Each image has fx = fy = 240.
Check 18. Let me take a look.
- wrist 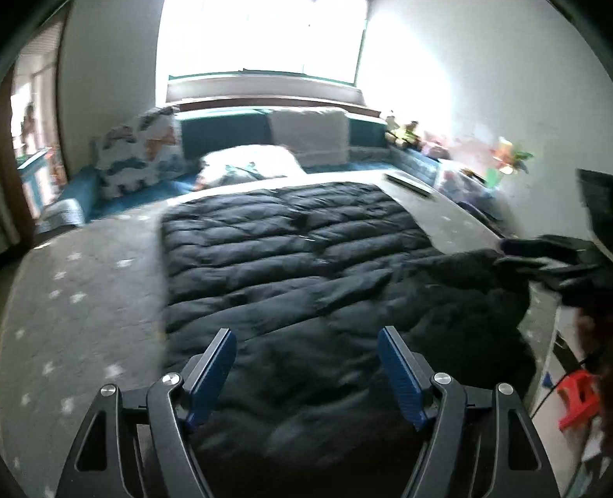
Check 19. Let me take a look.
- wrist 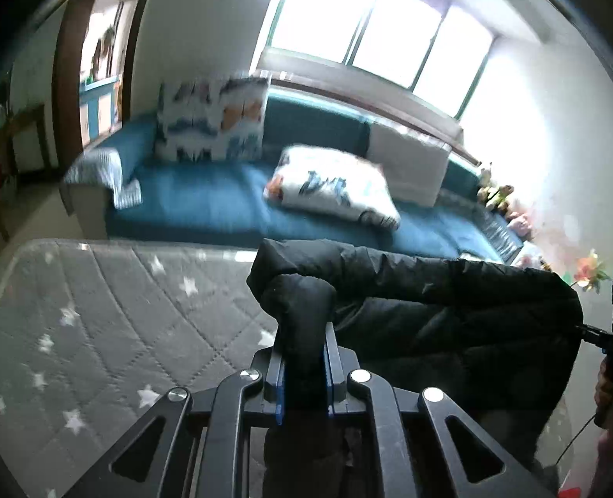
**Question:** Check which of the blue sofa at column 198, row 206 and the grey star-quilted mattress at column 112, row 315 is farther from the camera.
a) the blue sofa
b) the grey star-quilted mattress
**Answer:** a

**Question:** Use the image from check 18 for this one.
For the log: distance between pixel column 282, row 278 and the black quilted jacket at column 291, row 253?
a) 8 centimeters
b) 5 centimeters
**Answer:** b

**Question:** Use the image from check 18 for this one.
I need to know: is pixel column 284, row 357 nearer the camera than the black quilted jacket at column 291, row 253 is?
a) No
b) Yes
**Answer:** b

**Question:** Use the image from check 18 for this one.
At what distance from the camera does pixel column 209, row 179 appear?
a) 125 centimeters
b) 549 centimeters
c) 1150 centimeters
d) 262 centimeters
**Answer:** a

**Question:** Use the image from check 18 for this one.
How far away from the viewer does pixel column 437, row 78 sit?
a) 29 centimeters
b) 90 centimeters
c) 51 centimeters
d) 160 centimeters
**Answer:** d

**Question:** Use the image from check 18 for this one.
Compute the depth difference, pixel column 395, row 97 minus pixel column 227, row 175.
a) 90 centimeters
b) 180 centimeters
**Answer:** a

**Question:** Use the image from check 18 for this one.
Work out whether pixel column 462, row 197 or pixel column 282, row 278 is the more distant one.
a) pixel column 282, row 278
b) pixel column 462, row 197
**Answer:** b

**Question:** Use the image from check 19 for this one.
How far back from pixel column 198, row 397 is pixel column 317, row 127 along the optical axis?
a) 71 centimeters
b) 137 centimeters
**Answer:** b

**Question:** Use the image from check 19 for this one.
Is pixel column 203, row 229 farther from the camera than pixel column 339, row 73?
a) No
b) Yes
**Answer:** a

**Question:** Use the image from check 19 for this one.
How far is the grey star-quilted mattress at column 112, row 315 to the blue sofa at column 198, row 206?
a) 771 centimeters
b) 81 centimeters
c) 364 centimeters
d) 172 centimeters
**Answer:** b

